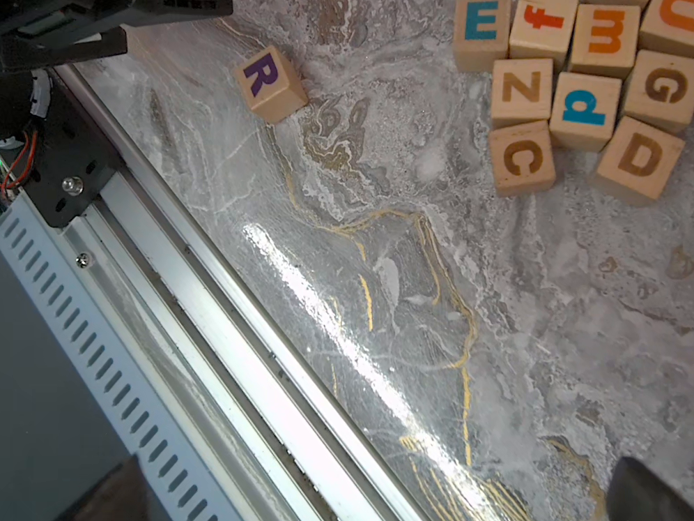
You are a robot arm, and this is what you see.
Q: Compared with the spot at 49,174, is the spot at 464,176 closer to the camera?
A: Yes.
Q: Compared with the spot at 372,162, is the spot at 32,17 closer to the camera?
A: Yes.
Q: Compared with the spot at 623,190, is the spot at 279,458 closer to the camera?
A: No.
